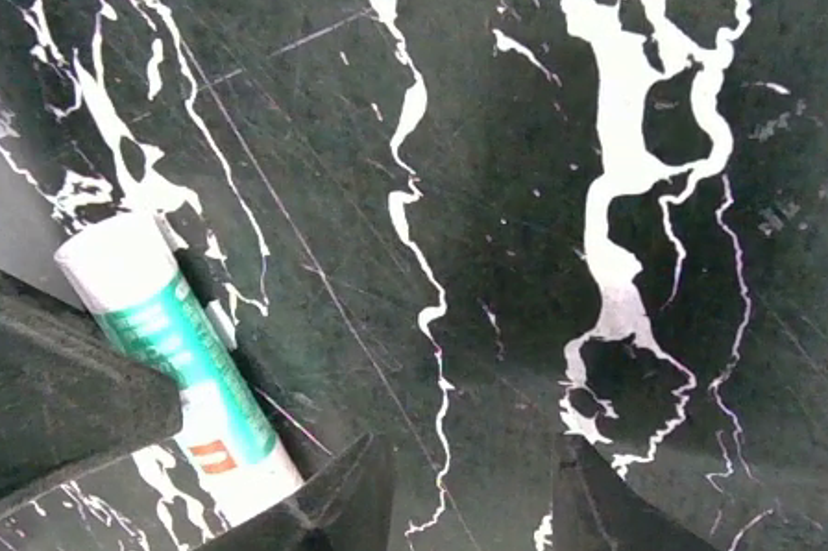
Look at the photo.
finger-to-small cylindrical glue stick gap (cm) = 7.6
